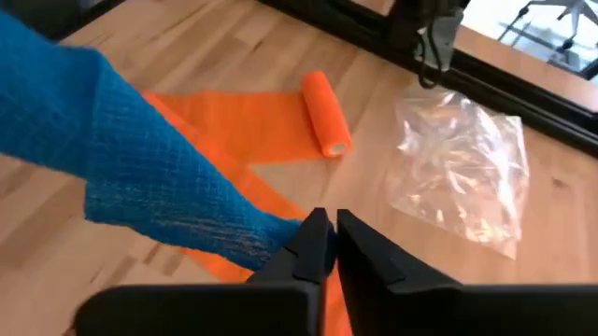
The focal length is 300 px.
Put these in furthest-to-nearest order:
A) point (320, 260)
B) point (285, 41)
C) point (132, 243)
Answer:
point (285, 41), point (132, 243), point (320, 260)

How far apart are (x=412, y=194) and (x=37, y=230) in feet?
1.174

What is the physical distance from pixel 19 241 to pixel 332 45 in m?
0.417

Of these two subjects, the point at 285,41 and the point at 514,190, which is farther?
the point at 285,41

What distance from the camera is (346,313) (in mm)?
264

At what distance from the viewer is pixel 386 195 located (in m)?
0.333

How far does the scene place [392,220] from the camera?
319 millimetres

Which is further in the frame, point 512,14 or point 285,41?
point 512,14

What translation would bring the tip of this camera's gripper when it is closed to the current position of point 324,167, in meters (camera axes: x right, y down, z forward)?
(0.012, -0.021, 0.227)

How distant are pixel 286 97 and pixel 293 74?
4.5cm

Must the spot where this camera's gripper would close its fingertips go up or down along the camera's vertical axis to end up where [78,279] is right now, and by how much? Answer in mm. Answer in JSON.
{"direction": "down", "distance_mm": 70}

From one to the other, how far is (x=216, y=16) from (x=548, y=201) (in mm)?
506

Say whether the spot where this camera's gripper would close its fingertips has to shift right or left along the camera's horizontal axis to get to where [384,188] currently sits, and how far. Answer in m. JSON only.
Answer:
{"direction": "right", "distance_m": 0.079}

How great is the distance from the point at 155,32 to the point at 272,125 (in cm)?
20.8

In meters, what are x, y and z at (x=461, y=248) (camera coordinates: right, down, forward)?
(0.165, 0.084, 0.317)

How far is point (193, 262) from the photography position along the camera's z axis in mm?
263

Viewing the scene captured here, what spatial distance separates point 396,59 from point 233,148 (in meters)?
0.281

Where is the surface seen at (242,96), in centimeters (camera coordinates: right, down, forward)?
(-7.5, -8.8, 36.5)

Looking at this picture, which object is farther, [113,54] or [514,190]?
[113,54]

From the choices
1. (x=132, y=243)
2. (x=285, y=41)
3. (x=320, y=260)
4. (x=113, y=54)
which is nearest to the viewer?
(x=320, y=260)

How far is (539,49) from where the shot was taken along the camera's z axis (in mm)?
2066

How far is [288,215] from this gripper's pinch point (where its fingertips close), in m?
0.194

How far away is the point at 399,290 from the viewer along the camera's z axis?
0.179 feet

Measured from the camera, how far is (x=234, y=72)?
1.257 ft

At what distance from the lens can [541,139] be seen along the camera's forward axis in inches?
16.84

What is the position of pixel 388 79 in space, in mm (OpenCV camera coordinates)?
(119, -127, 428)

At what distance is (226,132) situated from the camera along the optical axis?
0.333 metres
